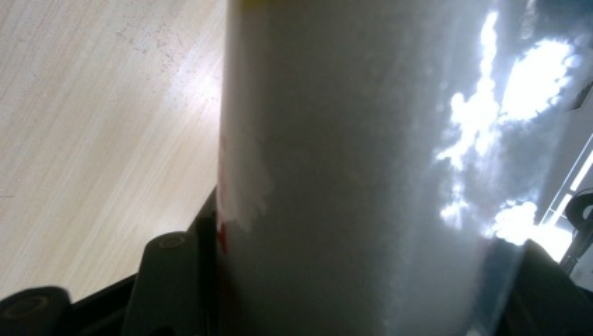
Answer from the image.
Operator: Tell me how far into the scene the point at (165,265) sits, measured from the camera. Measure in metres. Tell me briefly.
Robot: The point at (165,265) has a depth from the camera of 0.07m.
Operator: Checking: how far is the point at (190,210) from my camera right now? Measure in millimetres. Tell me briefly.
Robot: The point at (190,210) has a depth from the camera of 267mm.
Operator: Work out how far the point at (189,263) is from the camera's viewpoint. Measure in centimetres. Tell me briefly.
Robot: In this image, the depth of the point at (189,263) is roughly 7cm.
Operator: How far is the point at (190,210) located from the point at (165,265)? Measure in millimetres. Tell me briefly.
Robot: Measured in 3D, the distance from the point at (190,210) to the point at (165,265) is 212mm.
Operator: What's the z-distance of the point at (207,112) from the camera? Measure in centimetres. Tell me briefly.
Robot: The point at (207,112) appears at a camera distance of 23cm.
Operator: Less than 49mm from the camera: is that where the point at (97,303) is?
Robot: No
